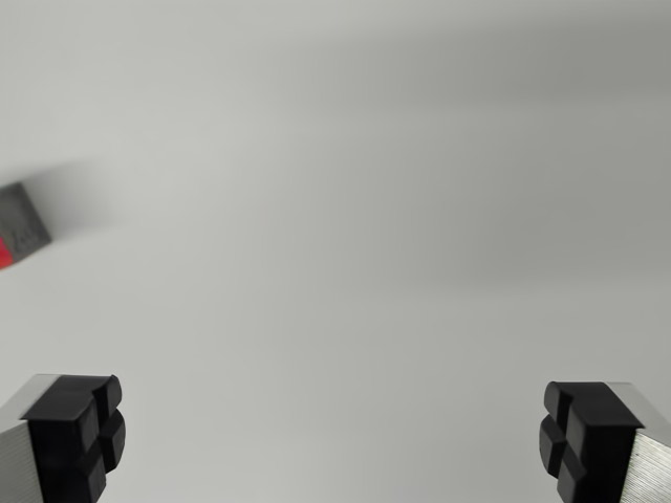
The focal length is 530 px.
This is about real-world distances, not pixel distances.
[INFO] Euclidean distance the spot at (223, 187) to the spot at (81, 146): 11.0 centimeters
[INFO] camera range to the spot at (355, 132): 40.7 centimeters
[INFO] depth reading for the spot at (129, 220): 42.5 centimeters
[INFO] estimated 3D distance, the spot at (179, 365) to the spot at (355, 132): 25.0 centimeters
